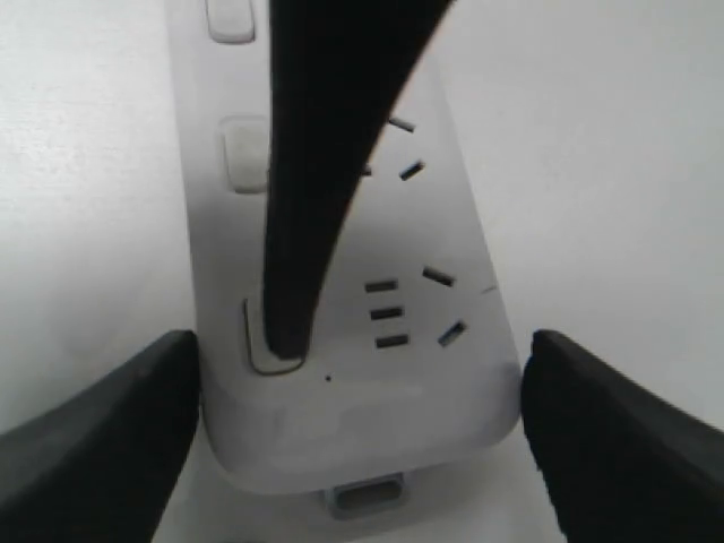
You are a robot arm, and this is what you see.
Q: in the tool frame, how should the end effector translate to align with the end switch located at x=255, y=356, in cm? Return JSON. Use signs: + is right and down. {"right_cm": -2.3, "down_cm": -1.2}
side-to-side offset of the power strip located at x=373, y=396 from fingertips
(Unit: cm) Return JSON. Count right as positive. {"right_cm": 0.1}
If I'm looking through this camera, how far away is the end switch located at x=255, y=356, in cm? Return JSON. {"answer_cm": 11.2}
